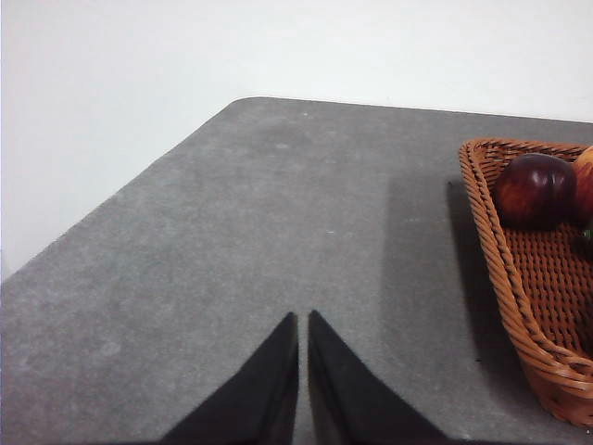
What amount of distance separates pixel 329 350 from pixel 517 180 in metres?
0.307

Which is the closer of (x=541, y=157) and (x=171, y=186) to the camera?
(x=541, y=157)

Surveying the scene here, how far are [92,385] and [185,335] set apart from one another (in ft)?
0.188

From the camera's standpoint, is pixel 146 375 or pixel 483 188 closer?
pixel 146 375

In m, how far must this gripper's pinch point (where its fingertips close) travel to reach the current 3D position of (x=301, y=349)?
0.146

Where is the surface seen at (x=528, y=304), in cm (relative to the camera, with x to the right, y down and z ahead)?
(11.6, 4.2, 21.8)

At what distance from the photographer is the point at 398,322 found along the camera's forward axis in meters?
0.284

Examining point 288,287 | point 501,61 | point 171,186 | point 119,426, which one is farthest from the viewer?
point 501,61

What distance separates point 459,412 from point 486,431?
16 millimetres

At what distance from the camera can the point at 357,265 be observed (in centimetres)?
33.5

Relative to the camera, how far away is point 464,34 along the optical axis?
2.092ft

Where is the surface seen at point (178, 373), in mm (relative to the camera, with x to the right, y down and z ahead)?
(-72, 87, 245)

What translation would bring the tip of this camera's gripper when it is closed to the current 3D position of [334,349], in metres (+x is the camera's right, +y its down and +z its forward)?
(0.006, 0.000, -0.026)

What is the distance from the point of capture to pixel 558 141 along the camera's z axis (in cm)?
59.3

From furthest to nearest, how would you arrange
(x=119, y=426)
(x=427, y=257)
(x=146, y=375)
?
1. (x=427, y=257)
2. (x=146, y=375)
3. (x=119, y=426)

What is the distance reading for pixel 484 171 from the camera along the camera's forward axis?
39.9 cm

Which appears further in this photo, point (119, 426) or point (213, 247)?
point (213, 247)

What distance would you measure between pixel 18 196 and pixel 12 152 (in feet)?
0.312

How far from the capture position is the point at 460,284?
1.043 feet

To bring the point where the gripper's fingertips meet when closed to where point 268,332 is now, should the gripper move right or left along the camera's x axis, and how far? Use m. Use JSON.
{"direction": "left", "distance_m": 0.024}

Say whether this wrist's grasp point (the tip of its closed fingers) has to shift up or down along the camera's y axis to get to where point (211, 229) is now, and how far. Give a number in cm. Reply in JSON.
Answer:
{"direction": "up", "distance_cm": 2.4}

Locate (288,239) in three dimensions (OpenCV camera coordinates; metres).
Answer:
(-0.013, 0.014, 0.363)

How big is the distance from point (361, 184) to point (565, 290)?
8.52 inches

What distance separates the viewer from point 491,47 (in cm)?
64.1

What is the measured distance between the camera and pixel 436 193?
0.441 m

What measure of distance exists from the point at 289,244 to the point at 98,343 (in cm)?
16.0

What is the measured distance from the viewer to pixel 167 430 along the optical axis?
0.215m
